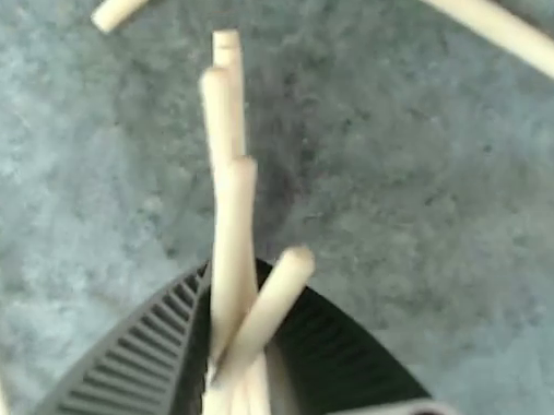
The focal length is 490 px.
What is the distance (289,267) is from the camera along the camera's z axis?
97 millimetres

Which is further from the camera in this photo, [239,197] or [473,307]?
[473,307]

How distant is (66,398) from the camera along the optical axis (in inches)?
3.24

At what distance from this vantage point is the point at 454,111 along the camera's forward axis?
4.39 inches

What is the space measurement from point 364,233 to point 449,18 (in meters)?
0.054

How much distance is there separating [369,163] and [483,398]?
9.1 cm

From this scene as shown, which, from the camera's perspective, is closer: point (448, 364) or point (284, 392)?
point (284, 392)

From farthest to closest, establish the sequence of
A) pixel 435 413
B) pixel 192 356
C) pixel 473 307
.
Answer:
1. pixel 473 307
2. pixel 192 356
3. pixel 435 413

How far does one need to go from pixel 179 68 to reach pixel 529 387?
0.458ft

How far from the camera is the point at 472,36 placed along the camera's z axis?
4.07 inches

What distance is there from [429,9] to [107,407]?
95 mm

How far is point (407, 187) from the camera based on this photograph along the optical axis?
0.395 feet

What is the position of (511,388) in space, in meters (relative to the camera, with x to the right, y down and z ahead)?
(0.072, 0.055, 0.156)

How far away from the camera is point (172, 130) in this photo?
111mm

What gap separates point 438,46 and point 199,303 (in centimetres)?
7.5

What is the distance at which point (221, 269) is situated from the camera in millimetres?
108

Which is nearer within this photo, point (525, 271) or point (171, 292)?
point (171, 292)

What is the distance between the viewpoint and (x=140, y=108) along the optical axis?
4.25 inches

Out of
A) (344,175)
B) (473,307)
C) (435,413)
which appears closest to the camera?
(435,413)

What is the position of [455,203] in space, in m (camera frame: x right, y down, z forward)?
(0.044, -0.001, 0.123)

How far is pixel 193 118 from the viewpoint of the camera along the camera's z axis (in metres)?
0.110

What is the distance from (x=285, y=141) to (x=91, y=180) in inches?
1.85

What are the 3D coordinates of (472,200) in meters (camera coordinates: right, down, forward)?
(0.048, -0.002, 0.123)
